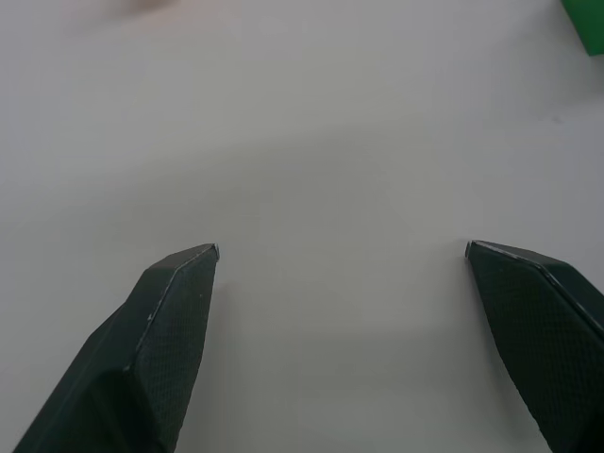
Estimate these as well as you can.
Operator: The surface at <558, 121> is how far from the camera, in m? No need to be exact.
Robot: approx. 0.11 m
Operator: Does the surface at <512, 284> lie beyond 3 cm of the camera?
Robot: yes
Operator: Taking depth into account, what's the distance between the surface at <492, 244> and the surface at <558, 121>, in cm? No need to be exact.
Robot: approx. 5 cm
